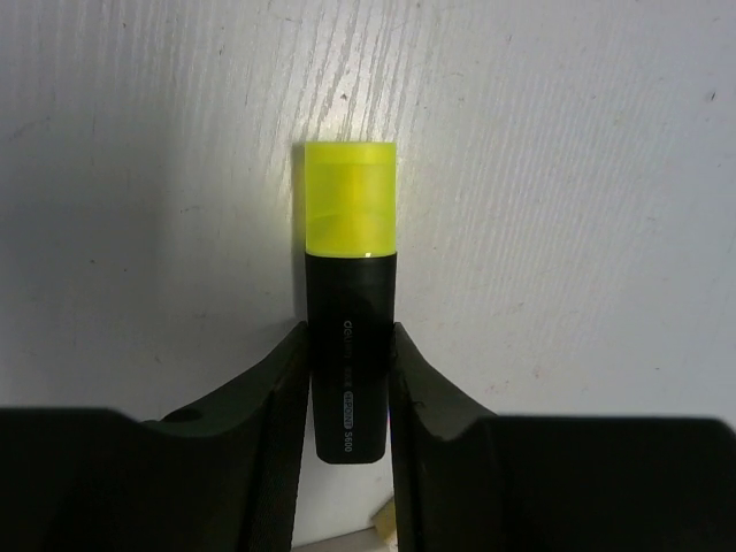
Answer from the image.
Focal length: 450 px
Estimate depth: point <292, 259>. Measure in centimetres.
Estimated at 13.7 cm.

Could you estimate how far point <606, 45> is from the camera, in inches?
Depth: 5.8 in.

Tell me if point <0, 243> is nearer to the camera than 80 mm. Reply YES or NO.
NO

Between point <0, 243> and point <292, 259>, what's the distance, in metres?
Estimated: 0.075 m.

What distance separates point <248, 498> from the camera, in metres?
0.065 m.

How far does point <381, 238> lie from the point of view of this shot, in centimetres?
I'd estimate 12.7 cm.

